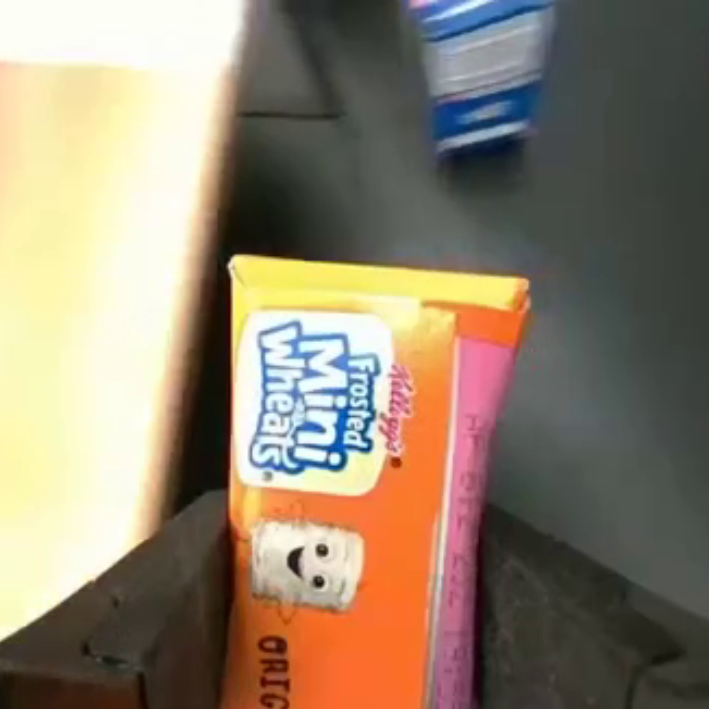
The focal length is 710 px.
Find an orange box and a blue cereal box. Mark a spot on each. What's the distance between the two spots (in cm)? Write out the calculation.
Orange box: at (372, 349), depth ≈ 8.2 cm
Blue cereal box: at (483, 35), depth ≈ 23.0 cm
Offset across the image ≈ 12.7 cm
Depth offset = 23.0 − 8.2 = 14.8 cm
Straight-line distance = √(offset across the image² + depth offset²) = √(12.7² + 14.8²) = 19.5 cm
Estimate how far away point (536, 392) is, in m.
0.324
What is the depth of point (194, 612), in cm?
7.2
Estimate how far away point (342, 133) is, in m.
0.353
